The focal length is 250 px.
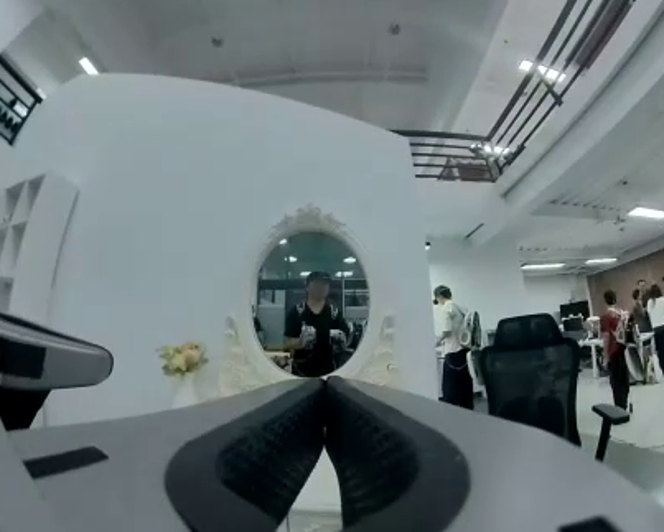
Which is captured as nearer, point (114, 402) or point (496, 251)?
point (114, 402)

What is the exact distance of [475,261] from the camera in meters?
3.877

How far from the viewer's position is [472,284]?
12.304 ft

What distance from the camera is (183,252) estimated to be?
3.305 feet

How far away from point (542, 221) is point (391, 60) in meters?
4.012

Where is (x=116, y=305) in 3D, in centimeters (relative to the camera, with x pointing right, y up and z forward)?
(-99.1, -19.3, 93.6)

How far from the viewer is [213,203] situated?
107.6cm

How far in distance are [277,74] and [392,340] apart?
18.208 feet

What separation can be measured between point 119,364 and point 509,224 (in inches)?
168.69

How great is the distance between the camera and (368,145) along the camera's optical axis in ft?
3.948

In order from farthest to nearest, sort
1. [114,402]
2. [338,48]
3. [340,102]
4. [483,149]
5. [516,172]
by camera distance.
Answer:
[340,102] → [338,48] → [483,149] → [516,172] → [114,402]

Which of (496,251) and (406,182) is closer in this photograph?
(406,182)

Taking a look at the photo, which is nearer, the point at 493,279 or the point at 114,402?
the point at 114,402

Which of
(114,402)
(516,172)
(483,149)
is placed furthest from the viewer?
(483,149)

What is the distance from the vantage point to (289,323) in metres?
0.985

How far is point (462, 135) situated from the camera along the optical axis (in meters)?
3.223

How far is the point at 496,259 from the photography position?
3912 mm

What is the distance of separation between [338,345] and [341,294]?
8.07 inches

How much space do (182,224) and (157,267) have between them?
0.226m

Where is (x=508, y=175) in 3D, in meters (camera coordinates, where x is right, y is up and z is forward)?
(2.271, 1.141, 2.732)

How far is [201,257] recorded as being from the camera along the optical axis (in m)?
1.003

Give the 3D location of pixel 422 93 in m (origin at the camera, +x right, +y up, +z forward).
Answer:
(1.949, 3.655, 4.501)

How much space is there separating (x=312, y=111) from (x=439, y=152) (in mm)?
2642
